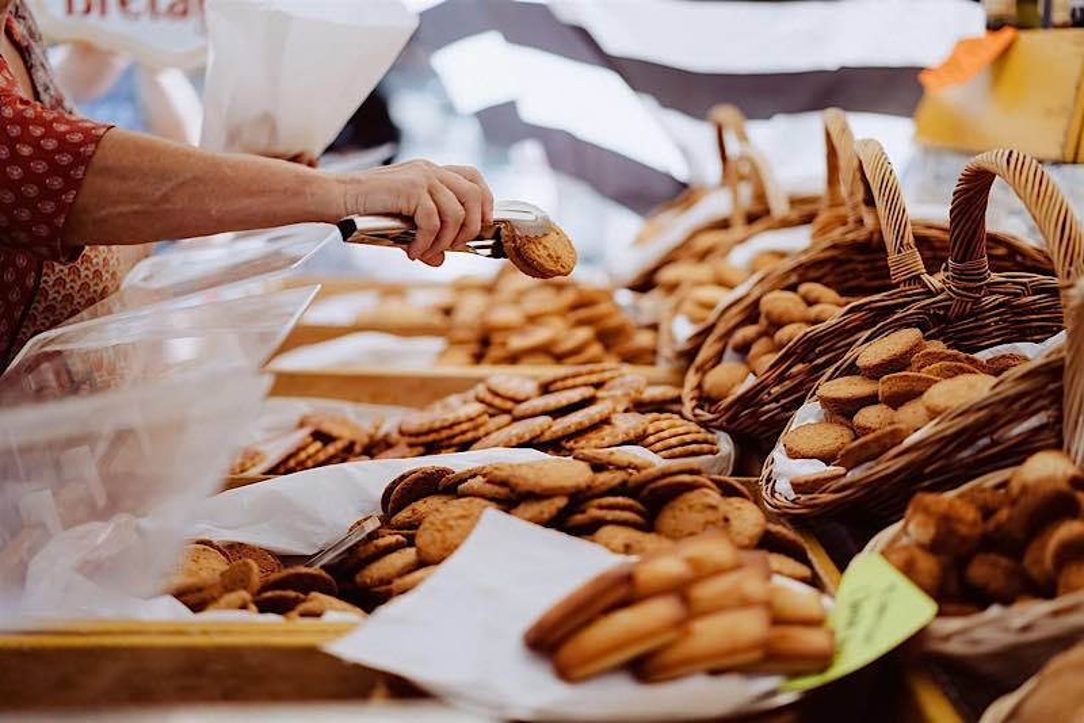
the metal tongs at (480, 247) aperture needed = 5 cm
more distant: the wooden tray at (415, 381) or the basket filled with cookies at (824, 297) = The wooden tray
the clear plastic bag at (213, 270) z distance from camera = 132 cm
